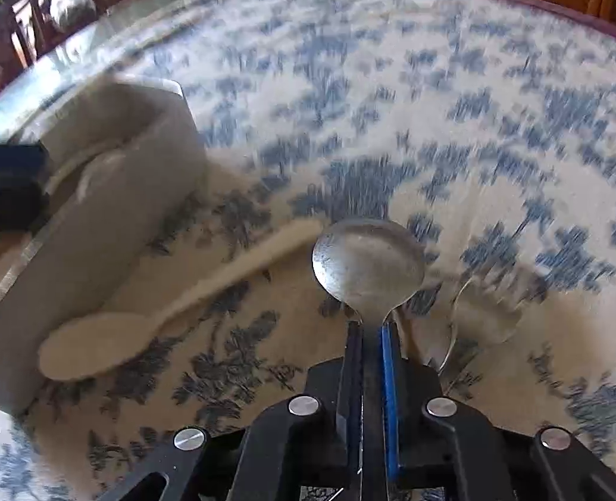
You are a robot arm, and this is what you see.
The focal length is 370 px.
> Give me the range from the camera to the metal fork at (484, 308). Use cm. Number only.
12.6
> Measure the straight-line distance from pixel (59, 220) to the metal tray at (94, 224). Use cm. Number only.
2.0
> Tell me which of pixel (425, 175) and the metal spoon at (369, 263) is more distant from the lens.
pixel (425, 175)
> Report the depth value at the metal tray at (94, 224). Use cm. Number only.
15.7
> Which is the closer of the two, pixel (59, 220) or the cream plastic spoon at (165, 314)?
pixel (59, 220)
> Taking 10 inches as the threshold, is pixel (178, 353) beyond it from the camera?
no
